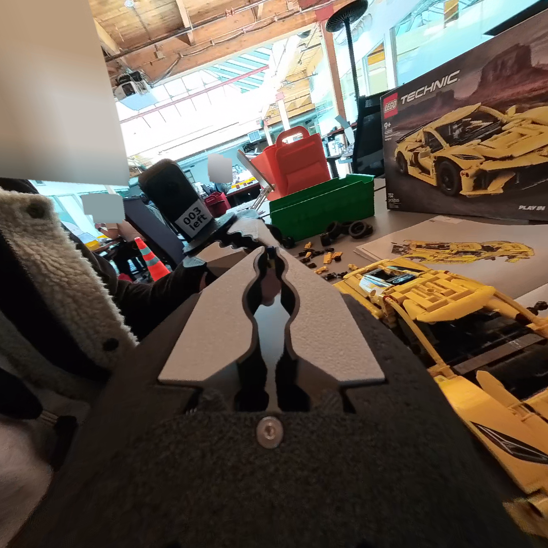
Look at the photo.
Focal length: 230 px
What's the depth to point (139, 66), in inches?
About 157.5 in.

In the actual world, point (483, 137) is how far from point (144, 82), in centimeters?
Looks like 511.2 cm.

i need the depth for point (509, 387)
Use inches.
Depth: 5.8 in.

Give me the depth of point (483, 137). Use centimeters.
Approximately 37.7 cm.

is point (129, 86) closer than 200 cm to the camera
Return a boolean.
False

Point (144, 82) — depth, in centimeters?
Its depth is about 377.4 cm.

